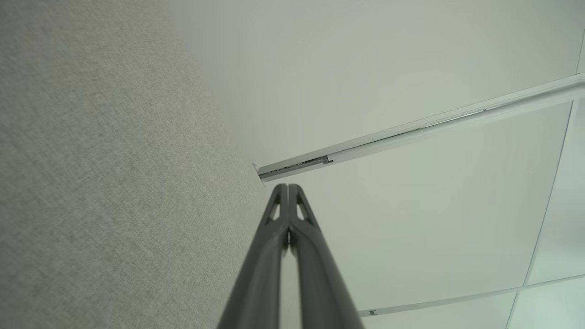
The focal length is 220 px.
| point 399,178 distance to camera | 830 mm |
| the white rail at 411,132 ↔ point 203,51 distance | 708 mm |
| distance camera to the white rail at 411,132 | 745 mm |
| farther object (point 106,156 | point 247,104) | point 247,104 |
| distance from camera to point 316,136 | 771 mm |
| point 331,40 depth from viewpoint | 622 mm |
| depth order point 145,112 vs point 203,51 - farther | point 203,51 |
